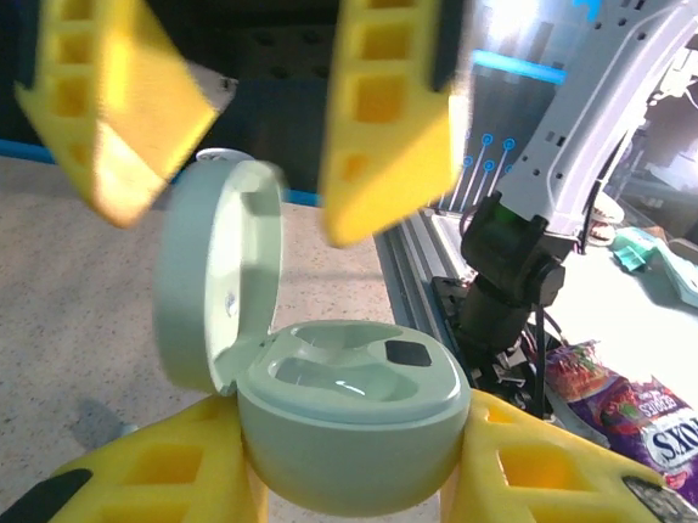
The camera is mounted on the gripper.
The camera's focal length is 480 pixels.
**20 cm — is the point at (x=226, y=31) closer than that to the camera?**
Yes.

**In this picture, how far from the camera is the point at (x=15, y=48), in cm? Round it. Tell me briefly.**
The range from the camera to the point at (x=15, y=48) is 59 cm.

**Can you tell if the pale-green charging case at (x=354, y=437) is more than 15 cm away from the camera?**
No.

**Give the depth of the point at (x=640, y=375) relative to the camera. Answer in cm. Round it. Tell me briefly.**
The distance between the lens and the point at (x=640, y=375) is 43 cm.

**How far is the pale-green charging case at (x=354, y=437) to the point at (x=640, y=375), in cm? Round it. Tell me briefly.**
Between the pale-green charging case at (x=354, y=437) and the point at (x=640, y=375), the distance is 46 cm.

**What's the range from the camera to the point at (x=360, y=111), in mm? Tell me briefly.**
The camera sees the point at (x=360, y=111) at a depth of 97 mm.

